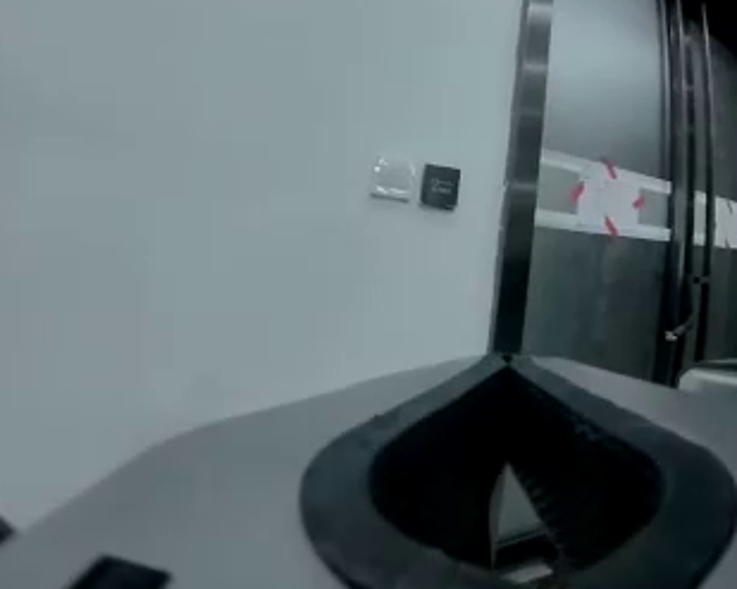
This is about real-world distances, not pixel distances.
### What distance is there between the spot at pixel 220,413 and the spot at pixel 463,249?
24.6 inches

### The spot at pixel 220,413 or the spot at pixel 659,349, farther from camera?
the spot at pixel 659,349

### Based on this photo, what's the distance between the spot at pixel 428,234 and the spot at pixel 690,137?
53.8 inches

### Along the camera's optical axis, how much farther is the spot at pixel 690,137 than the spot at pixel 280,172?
12.0 inches

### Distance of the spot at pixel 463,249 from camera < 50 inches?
yes

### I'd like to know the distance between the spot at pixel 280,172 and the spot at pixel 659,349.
59.5 inches

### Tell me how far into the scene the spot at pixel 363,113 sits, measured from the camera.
28.4 inches

